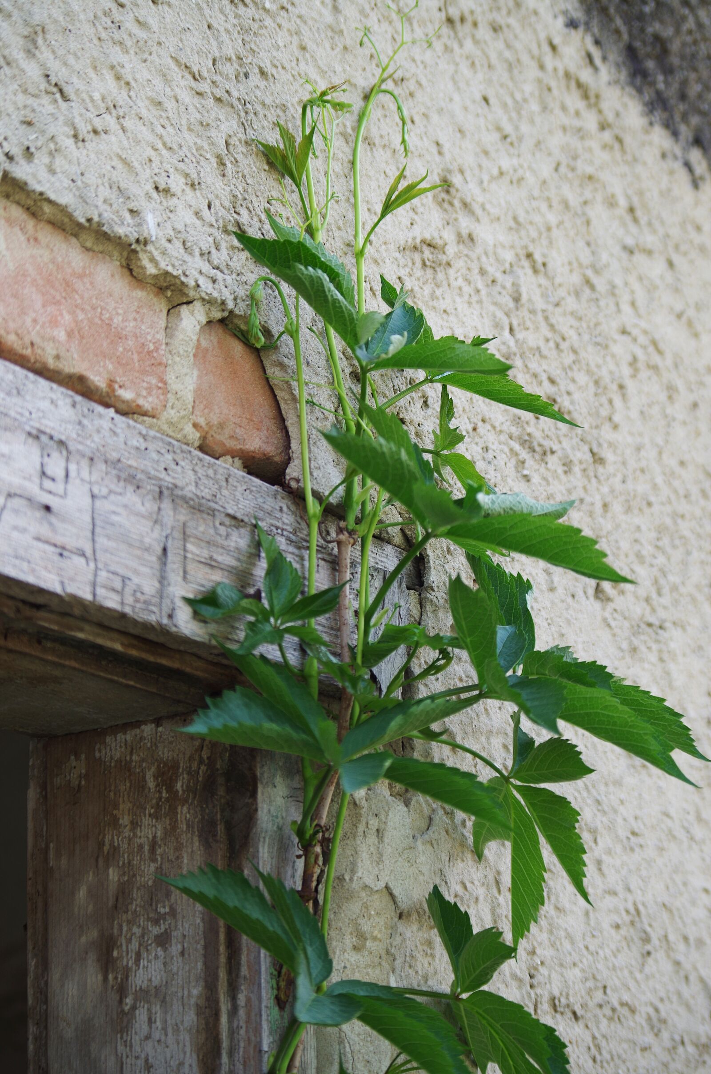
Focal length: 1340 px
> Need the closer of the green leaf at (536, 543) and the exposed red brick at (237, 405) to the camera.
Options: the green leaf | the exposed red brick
the green leaf
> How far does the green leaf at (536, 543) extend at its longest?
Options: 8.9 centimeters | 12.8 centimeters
8.9 centimeters
